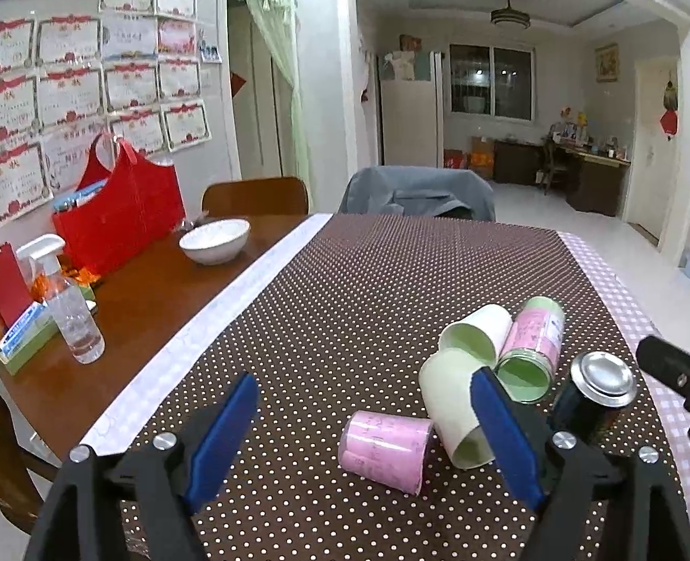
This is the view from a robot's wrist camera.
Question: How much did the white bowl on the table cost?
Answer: Can't tell from the photo.

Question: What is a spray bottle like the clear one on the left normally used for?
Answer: It is used to spray liquid, such as water or cleaner, as a mist or stream.

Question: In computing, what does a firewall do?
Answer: A firewall monitors network traffic and blocks connections that its rules don't allow.

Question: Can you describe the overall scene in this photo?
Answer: A table with a dark polka-dot cloth holds several cups and containers, some lying on their sides, with robot gripper parts visible at the bottom edge. To the left are a red bag, a white bowl and a clear spray bottle, near a wall covered with certificates. A room with a window, a tall pale cabinet or fridge and a desk is visible in the background.

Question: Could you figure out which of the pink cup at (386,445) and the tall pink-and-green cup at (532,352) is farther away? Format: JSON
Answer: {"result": "tall pink-and-green cup"}

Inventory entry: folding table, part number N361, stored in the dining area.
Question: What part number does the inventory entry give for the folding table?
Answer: The part number given is N361.

